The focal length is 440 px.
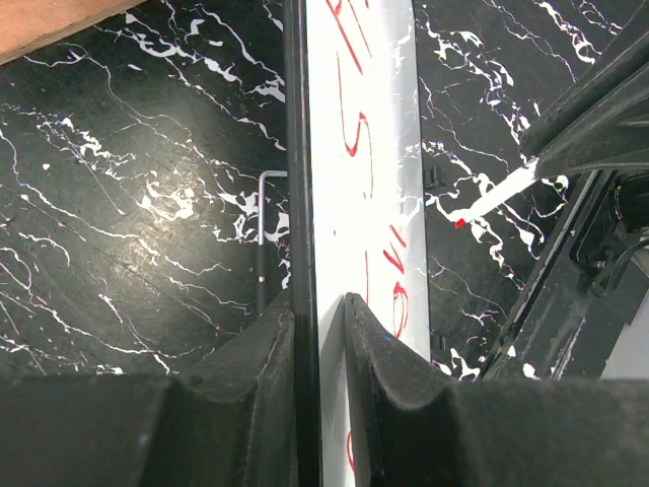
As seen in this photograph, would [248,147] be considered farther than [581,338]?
No

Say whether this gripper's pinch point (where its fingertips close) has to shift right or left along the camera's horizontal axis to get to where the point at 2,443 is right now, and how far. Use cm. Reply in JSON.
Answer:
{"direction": "left", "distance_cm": 2.1}

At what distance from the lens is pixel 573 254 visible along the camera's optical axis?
18.29 inches

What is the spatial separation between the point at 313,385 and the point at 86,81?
1.067ft

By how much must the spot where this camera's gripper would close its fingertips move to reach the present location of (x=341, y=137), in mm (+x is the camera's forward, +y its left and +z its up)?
(1, -7, 55)

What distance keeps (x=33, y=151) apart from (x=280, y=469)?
13.10 inches

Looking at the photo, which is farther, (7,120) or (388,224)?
(7,120)

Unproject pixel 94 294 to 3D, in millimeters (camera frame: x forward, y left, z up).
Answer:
(326, 171, -38)

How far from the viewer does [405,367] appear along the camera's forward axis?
82 millimetres

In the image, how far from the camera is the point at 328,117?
0.448ft

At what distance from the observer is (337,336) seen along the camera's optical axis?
0.130 m

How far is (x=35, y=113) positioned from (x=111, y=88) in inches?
2.19

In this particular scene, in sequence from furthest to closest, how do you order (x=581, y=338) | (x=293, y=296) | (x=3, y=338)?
1. (x=581, y=338)
2. (x=3, y=338)
3. (x=293, y=296)

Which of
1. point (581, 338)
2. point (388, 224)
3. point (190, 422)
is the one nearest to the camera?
point (190, 422)

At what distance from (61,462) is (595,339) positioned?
0.552 metres

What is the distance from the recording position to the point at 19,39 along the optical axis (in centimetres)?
30.9

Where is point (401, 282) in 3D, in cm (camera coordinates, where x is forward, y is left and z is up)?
(25.6, -4.5, -2.3)

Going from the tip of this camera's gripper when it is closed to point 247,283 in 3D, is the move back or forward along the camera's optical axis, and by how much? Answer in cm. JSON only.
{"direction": "forward", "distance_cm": 21.2}

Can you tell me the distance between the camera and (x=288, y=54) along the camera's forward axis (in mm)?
120

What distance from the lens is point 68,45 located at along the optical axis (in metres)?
0.330

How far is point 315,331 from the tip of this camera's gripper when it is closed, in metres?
0.034

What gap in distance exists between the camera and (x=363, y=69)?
0.617 ft

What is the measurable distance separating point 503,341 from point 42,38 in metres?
0.473

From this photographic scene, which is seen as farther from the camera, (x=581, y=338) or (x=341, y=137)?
(x=581, y=338)

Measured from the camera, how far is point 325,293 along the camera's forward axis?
12.4 cm

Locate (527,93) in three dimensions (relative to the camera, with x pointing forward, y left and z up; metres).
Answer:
(0.464, -0.217, 0.160)

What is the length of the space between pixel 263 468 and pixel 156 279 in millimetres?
302
